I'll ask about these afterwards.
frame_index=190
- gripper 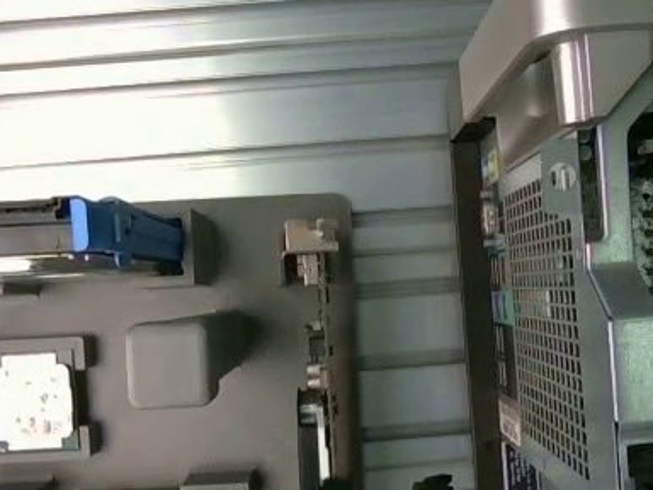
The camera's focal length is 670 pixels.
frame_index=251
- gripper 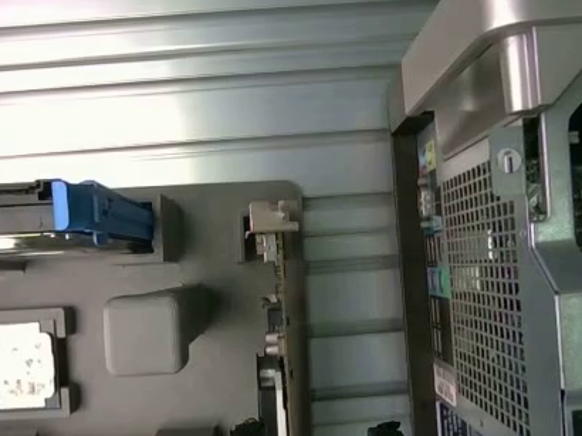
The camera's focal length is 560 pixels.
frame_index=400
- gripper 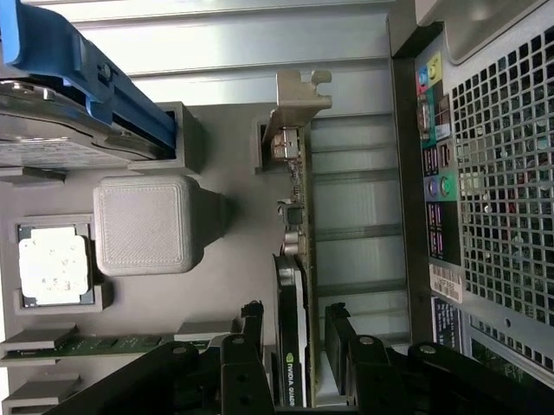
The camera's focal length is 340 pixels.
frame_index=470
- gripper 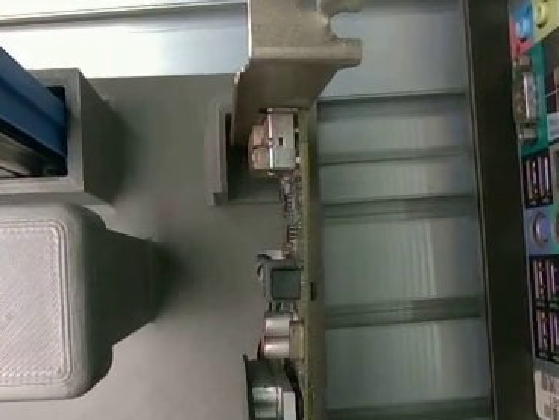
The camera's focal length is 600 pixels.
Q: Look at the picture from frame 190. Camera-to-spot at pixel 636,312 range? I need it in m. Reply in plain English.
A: The image puts the spot at pixel 636,312 at a depth of 0.201 meters.
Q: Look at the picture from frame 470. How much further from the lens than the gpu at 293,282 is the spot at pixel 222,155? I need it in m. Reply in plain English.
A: From the viewpoint, the spot at pixel 222,155 is farther than the gpu at 293,282 by approximately 0.034 meters.
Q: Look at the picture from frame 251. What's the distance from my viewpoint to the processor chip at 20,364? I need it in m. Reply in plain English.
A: The processor chip at 20,364 appears at a camera distance of 0.317 meters.
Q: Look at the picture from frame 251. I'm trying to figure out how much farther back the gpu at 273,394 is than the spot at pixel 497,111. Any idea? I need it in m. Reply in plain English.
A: The gpu at 273,394 is more remote from the camera than the spot at pixel 497,111 by 0.046 meters.
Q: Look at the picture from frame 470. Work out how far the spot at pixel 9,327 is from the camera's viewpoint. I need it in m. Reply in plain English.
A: The estimated depth of the spot at pixel 9,327 from the camera is 0.081 meters.
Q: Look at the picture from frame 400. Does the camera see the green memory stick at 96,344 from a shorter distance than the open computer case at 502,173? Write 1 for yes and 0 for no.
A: 0
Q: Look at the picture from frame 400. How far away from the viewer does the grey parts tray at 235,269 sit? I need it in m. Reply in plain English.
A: In camera coordinates, the grey parts tray at 235,269 has a depth of 0.237 meters.
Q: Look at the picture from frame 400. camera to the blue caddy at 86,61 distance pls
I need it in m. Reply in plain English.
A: Looking through the camera, the blue caddy at 86,61 is about 0.097 meters away.
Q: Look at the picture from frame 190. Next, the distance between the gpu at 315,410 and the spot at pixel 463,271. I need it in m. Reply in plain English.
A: Taking depth into account, the gpu at 315,410 and the spot at pixel 463,271 are 0.115 meters apart.
